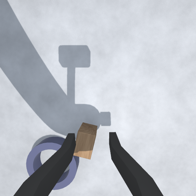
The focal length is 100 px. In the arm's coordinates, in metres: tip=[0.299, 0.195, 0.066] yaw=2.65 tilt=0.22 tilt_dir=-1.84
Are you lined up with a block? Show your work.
Block: pixel (85, 140)
Spot straight below the gripper: (95, 124)
Error right in the image ≈ -0.013 m
Error up in the image ≈ -0.012 m
Image right, in the arm's axes = (cos(yaw), sin(yaw)) = (cos(2.65), sin(2.65)) = (-0.882, 0.472)
Image up, in the arm's axes = (-sin(yaw), cos(yaw)) = (-0.472, -0.882)
Move = error right × image right + error up × image up = -0.013 × (-0.882, 0.472) + (-0.012) × (-0.472, -0.882) = (0.017, 0.004) m
Target = tip + move = (0.299, 0.195) + (0.017, 0.004) = (0.316, 0.199) m
Distance to move = √(0.017² + 0.004²) = 0.017 m
Lined up (within 0.02 m)? 0.017 < 0.02, so yes
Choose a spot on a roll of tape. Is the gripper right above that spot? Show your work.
Roll of tape: pixel (37, 162)
Spot straight below the gripper: (95, 124)
Error right in the image ≈ -0.127 m
Error up in the image ≈ -0.082 m
Image right, in the arm's axes = (cos(yaw), sin(yaw)) = (cos(2.65), sin(2.65)) = (-0.882, 0.472)
Image up, in the arm's axes = (-sin(yaw), cos(yaw)) = (-0.472, -0.882)
Move = error right × image right + error up × image up = -0.127 × (-0.882, 0.472) + (-0.082) × (-0.472, -0.882) = (0.151, 0.012) m
Target = tip + move = (0.299, 0.195) + (0.151, 0.012) = (0.450, 0.207) m
Distance to move = √(0.151² + 0.012²) = 0.151 m
Lined up (within 0.02 m)? 0.151 ≥ 0.02, so no
